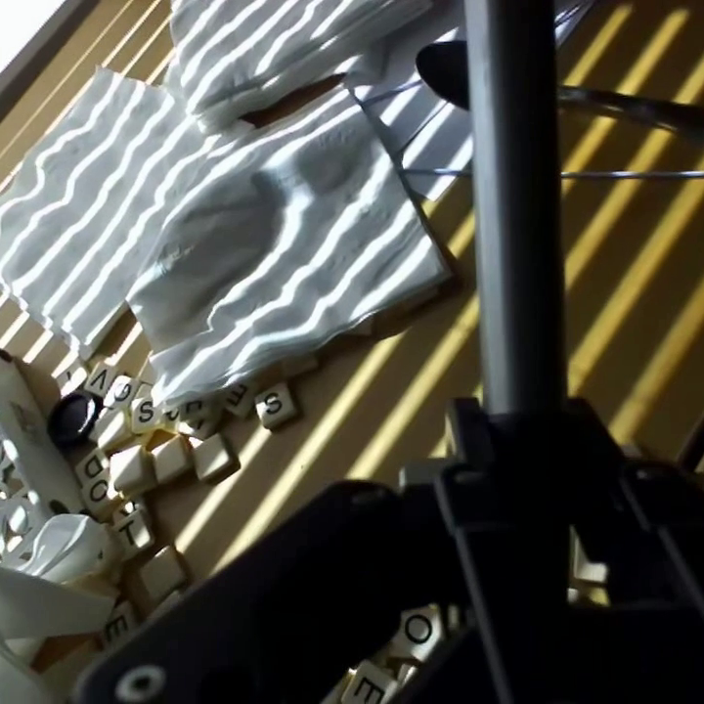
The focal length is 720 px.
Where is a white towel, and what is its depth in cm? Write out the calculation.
Location: (65, 233)
Edges: (21, 306), (173, 99)
Span in pixels = √((173 - 21)² + (306 - 99)²) = 257 px
Real span ≈ 16.6 cm
Depth = focal length × real span / span in pixels = 720 × 16.6 / 257 = 46.5 cm
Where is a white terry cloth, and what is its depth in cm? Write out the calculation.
Location: (295, 250)
Edges: (138, 319), (400, 179)
Span in pixels = √((400 - 138)² + (319 - 179)²) = 297 px
Real span ≈ 15.7 cm
Depth = focal length × real span / span in pixels = 720 × 15.7 / 297 = 38.1 cm
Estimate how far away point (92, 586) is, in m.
0.323
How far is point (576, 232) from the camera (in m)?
0.328
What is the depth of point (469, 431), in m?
0.147
